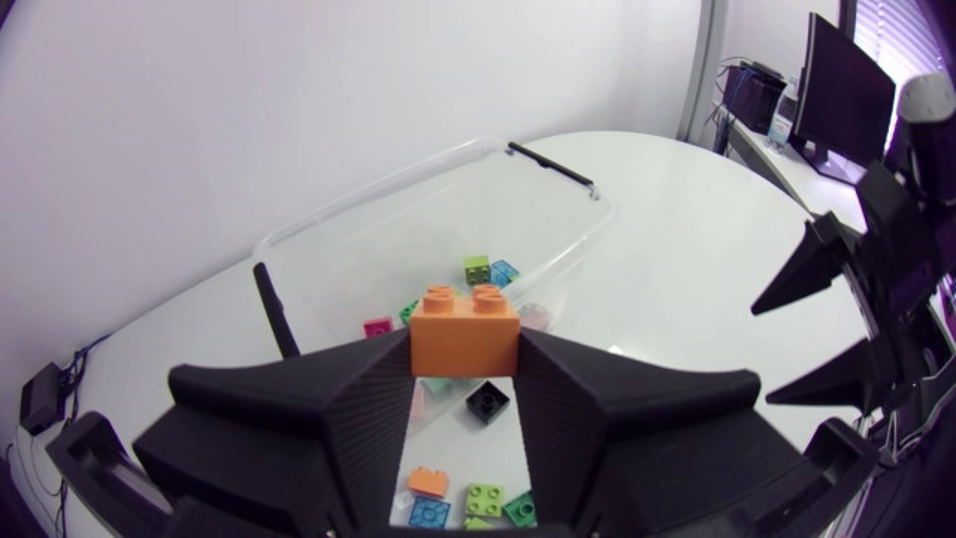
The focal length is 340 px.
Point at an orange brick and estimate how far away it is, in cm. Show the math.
Location: (466, 328)
Opposite edges: (410, 330), (519, 330)
Size in the image = 519 - 410 = 109 px
Real size: about 3.2 cm
Distance from the camera = focal length * real size / size in the image = 340 * 3.2 / 109 = 10.0 cm
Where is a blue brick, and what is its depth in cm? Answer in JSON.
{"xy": [429, 510], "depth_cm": 23.0}
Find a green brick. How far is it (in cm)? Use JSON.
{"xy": [486, 493], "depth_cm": 24.0}
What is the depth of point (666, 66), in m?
0.918
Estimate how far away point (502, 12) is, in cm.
52.8
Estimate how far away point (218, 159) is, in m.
0.405
